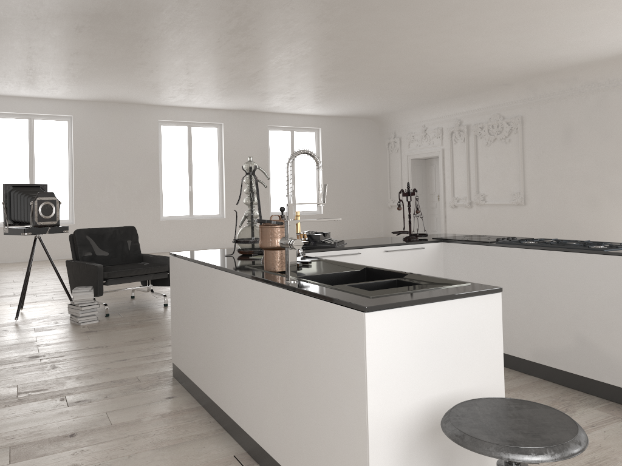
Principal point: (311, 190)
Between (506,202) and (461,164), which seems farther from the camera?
(461,164)

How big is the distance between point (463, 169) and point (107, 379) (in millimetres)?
11977

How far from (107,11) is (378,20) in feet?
12.2

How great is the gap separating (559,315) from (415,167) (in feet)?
42.5

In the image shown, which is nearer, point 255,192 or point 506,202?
point 255,192

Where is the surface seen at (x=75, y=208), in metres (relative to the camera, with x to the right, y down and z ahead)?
(-5.68, 0.44, 12.97)

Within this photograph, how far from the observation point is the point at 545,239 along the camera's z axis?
13.2 feet

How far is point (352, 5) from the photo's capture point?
23.5 ft

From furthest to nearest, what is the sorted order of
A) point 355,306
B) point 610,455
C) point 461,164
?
1. point 461,164
2. point 610,455
3. point 355,306

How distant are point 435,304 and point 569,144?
11.1 meters

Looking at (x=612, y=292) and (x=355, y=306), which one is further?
(x=612, y=292)

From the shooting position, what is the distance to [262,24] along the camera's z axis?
25.6 feet

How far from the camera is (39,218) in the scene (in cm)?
600

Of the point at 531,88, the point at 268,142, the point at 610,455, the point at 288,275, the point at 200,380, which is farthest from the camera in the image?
the point at 268,142

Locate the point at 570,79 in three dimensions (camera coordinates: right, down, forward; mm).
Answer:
(5504, -2359, 11407)

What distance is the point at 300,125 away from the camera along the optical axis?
631 inches

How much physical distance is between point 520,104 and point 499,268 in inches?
386

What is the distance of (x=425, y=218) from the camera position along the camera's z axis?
1638cm

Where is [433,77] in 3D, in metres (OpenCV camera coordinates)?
(2.63, -2.42, 11.53)

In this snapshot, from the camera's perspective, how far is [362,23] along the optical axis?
25.8 ft

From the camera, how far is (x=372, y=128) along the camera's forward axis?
1733cm

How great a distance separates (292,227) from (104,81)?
33.0 ft

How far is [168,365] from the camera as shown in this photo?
4.11 m
